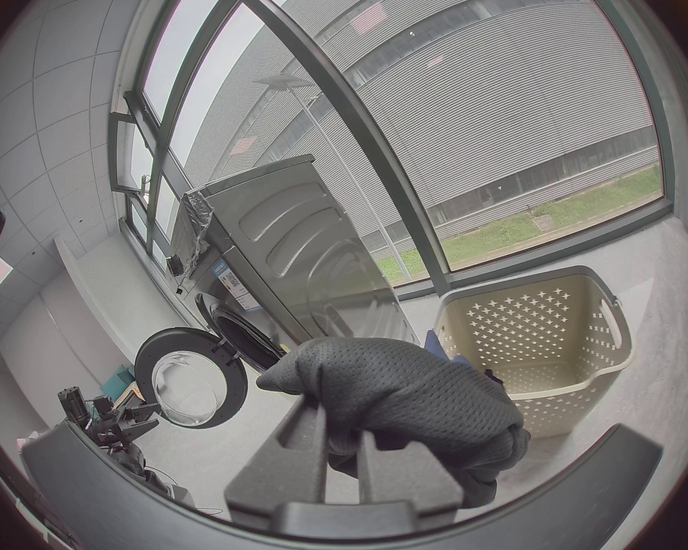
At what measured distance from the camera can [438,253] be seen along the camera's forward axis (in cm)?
85.4

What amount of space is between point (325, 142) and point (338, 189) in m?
0.23

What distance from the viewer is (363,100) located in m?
0.67

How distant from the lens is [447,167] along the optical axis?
0.72m

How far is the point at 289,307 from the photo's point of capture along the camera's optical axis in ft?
1.19

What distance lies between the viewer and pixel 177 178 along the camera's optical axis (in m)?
1.27

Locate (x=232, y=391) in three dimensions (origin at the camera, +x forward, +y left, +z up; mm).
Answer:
(658, 434, -465)

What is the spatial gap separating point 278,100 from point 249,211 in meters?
0.85

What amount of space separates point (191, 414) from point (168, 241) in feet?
8.77

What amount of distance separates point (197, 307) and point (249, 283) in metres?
0.41

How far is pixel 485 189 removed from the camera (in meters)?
0.70

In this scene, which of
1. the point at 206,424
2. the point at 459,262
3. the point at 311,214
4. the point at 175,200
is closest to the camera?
the point at 311,214

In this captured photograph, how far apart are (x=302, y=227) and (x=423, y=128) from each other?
678 millimetres

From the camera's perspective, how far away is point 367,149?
26.12 inches

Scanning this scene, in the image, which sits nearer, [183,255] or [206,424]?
[183,255]

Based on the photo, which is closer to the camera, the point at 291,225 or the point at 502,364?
the point at 291,225

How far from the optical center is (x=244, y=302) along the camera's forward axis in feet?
1.14

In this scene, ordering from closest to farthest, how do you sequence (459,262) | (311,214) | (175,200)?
(311,214), (459,262), (175,200)

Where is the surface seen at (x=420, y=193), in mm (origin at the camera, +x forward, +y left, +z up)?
(827, -347, 367)

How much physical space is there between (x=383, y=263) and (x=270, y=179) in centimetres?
83.8

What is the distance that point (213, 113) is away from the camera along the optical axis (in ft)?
2.96

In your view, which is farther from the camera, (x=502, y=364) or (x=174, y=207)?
(x=174, y=207)

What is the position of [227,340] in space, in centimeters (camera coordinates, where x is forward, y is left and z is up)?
(66.3, 43.3, -25.0)
